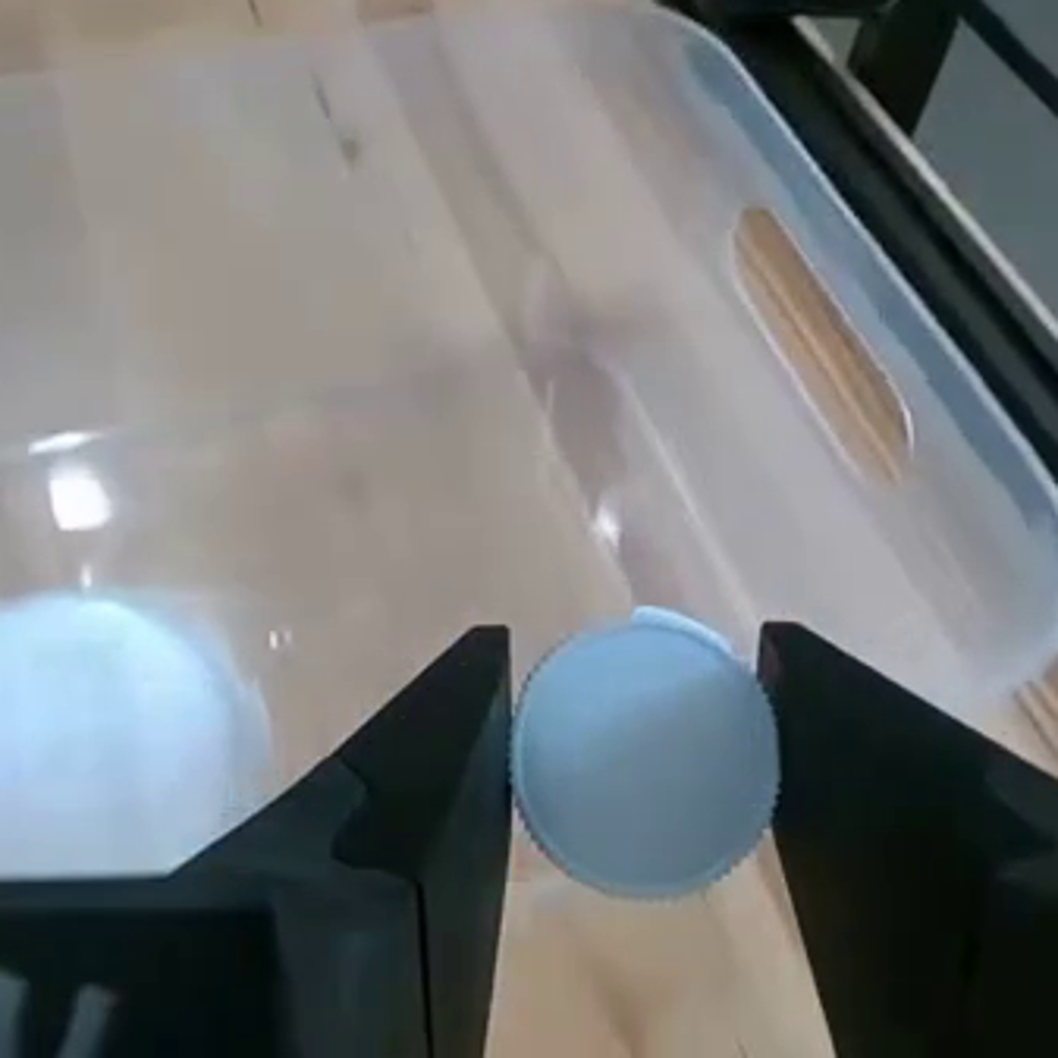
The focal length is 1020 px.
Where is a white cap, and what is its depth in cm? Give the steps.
Location: (645, 748)
Edges: (597, 628), (692, 890)
Size in the image = sqrt((692 - 597)^2 + (890 - 628)^2) = 279 px
True size: about 2.5 cm
Distance = focal length * true size / size in the image = 1020 * 2.5 / 279 = 9.1 cm
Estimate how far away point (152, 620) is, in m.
0.12
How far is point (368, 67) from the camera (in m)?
0.28
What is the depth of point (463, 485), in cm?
21.0
